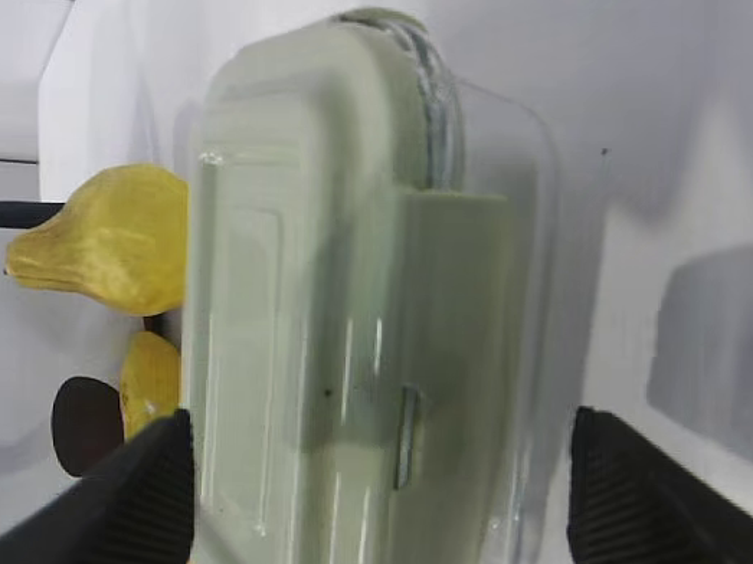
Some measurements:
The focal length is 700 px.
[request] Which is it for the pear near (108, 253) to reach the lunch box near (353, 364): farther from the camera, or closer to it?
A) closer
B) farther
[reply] A
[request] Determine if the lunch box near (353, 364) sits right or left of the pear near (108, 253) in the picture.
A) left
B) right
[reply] B
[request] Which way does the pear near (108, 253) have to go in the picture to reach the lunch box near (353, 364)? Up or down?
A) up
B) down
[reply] B
